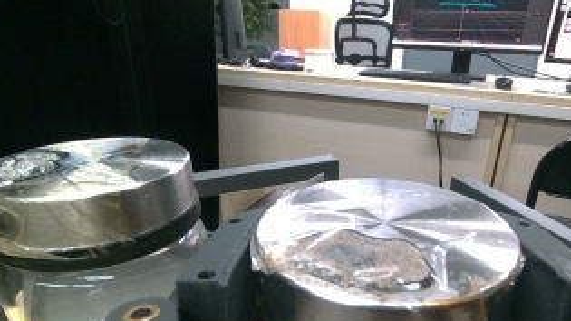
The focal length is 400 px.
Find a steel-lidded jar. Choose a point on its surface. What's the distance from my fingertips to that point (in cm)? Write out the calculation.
Where the fingertips would meet: at (371, 238), depth ~ 11.2 cm
Steel-lidded jar: at (387, 256), depth ~ 7.8 cm
Forward = object depth - fingertip depth = 7.8 - 11.2 = -3.4 cm
Right of the fingertips ~ 0.0 cm
Down from the fingertips ~ 0.1 cm
Distance = sqrt(forward**2 + right**2 + down**2) = sqrt((-3.4)**2 + 0.0**2 + 0.1**2) = 3.4 cm
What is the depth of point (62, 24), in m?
1.255
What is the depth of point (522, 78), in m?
1.661
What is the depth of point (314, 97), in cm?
157.5
